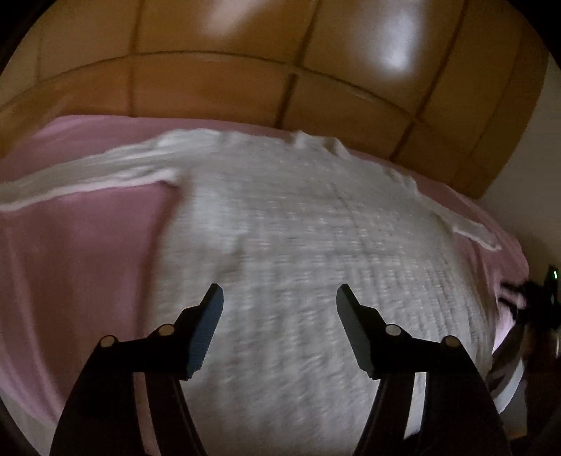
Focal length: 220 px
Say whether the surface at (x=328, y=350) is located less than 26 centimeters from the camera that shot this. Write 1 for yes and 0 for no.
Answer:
1
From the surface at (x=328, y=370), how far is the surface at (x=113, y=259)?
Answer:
0.229 meters.
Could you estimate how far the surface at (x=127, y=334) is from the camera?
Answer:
0.132 meters.
